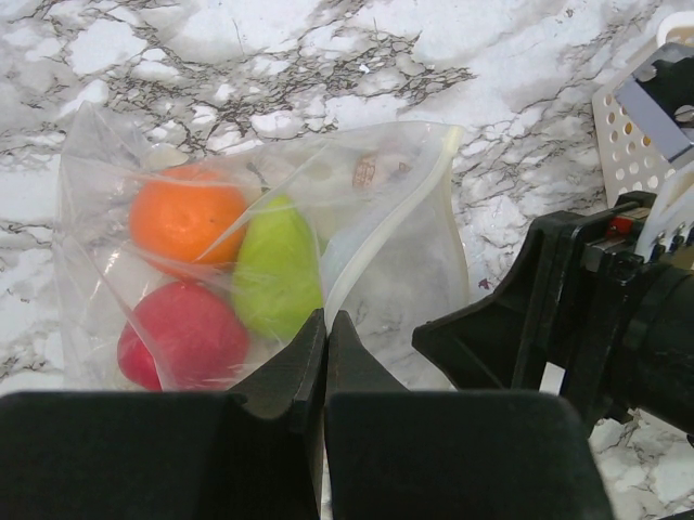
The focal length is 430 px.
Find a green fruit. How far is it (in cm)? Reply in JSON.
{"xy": [275, 289], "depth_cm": 26.8}
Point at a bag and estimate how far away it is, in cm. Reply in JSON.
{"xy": [193, 265], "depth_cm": 27.8}
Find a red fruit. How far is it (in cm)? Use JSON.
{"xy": [198, 338], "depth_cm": 25.1}
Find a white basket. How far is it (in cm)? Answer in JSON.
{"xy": [632, 163], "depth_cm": 30.8}
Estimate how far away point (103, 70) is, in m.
0.324
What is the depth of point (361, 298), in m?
0.325
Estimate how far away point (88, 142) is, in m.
0.319
